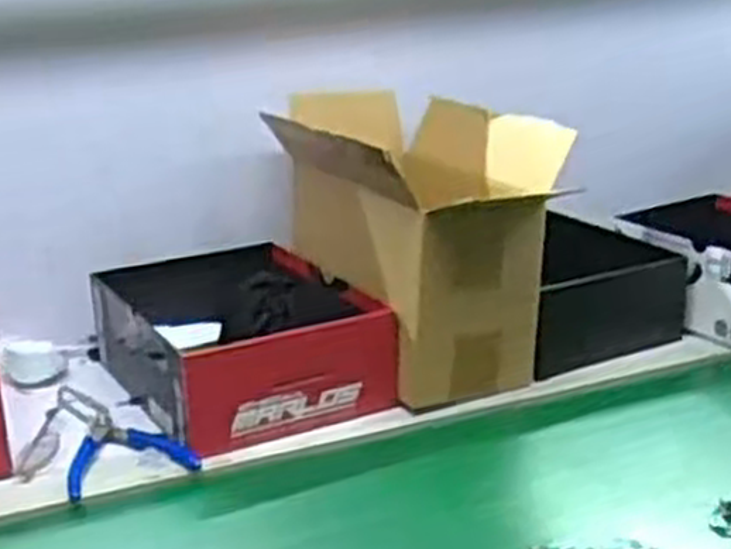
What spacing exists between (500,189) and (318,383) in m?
0.234

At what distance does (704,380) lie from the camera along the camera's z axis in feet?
3.266

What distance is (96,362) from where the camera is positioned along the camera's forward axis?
3.336ft

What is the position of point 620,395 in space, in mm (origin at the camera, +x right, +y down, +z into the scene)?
(227, 108, 983)

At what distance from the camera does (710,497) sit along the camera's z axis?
793 mm

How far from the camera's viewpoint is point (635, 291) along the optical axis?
1065 mm

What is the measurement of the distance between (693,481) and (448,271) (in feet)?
0.801

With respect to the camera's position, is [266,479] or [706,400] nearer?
[266,479]

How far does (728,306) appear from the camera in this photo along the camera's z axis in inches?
39.98

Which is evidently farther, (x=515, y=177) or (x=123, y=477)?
(x=515, y=177)

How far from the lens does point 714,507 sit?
77.7 centimetres

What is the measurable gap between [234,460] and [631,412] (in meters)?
0.352

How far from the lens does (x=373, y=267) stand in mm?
935

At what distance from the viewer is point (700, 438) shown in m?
0.897

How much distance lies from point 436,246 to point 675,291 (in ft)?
1.018

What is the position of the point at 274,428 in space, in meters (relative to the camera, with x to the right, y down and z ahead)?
(-0.071, 0.120, 0.866)

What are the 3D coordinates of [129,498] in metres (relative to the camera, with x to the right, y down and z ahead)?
(-0.174, 0.166, 0.818)

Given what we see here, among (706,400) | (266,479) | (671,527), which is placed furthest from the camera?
(706,400)

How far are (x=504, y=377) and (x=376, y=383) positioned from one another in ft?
0.371

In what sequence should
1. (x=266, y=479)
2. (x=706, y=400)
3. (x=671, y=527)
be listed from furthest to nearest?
(x=706, y=400)
(x=266, y=479)
(x=671, y=527)

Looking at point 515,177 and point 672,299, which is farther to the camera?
point 672,299

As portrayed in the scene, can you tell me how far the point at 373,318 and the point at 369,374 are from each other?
0.046 meters

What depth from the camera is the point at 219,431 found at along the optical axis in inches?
33.30
